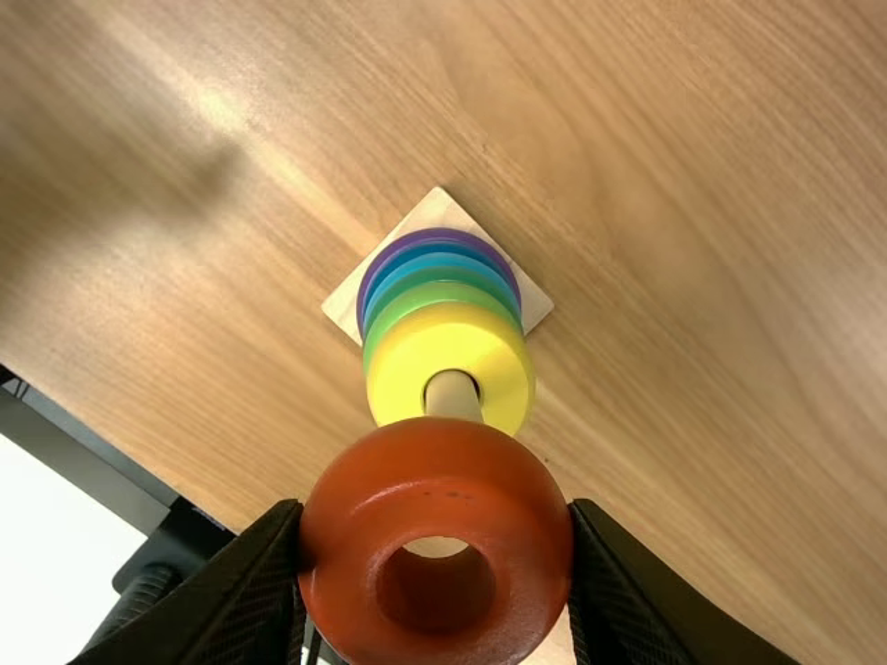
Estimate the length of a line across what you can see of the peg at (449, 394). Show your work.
Physical size ~ 1.5 cm
Opposite edges: (424, 391), (478, 398)
Apparent size = sqrt((478 - 424)**2 + (398 - 391)**2) = 54 px
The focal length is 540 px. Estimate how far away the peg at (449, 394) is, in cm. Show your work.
Distance from the camera = focal length * physical size / apparent size = 540 * 1.5 / 54 = 15.0 cm
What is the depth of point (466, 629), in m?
0.086
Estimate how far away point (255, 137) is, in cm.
26.2
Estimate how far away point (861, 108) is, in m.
0.269
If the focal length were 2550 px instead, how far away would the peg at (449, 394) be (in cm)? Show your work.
Distance from the camera = focal length * physical size / apparent size = 2550 * 1.5 / 54 = 70.8 cm
